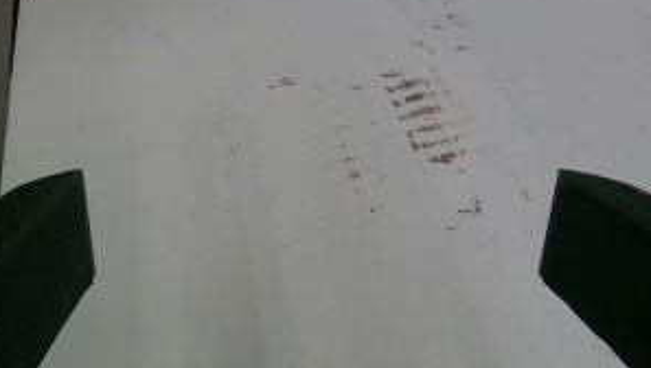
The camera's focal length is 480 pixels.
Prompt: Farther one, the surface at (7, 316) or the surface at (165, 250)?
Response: surface at (165, 250)

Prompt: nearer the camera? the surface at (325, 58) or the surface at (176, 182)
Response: surface at (176, 182)

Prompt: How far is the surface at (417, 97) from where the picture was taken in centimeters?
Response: 29.8

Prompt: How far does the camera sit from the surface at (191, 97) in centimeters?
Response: 27.1

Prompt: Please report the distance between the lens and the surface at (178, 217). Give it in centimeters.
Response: 23.3

